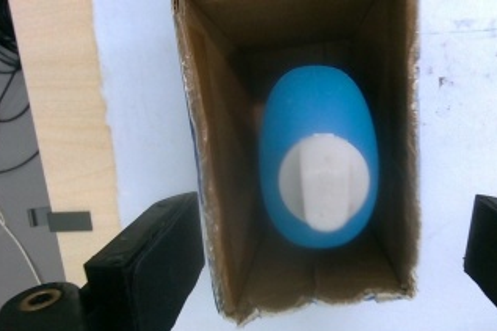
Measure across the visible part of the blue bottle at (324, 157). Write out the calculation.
True span ~ 5.1 cm
Edge pixels: (259, 157), (377, 157)
Span in pixels = 377 - 259 = 118 px
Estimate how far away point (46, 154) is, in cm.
34.2
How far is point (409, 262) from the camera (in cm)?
15.9
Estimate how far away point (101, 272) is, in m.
0.063
